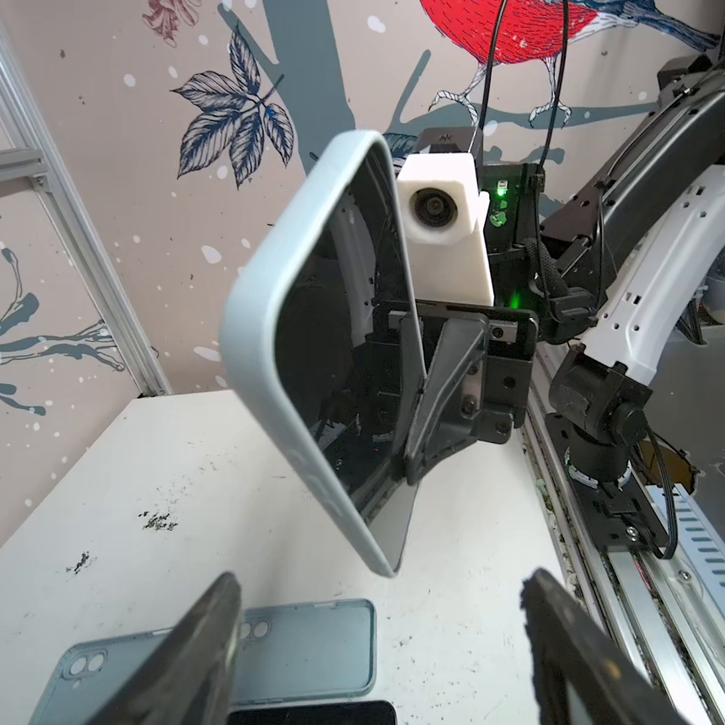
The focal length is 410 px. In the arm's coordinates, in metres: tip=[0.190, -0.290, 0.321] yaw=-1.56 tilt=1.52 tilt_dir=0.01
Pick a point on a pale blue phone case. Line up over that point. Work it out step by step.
Pale blue phone case: at (255, 352)
Spot straight below the gripper: below the picture
Gap right in the picture ~ -0.009 m
Gap up in the picture ~ -0.001 m
Picture right, in the arm's axes = (cos(yaw), sin(yaw)) = (cos(-1.56), sin(-1.56)) = (0.011, -1.000)
Picture up, in the arm's axes = (-sin(yaw), cos(yaw)) = (1.000, 0.011)
Move = gap right * picture right + gap up * picture up = -0.009 * (0.011, -1.000) + (-0.001) * (1.000, 0.011) = (-0.001, 0.009) m
New position = tip + move = (0.190, -0.290) + (-0.001, 0.009) = (0.189, -0.281) m
Distance to move = sqrt((-0.001)**2 + 0.009**2) = 0.009 m
Lined up to begin with (within 0.02 m)? 0.009 < 0.02, so yes
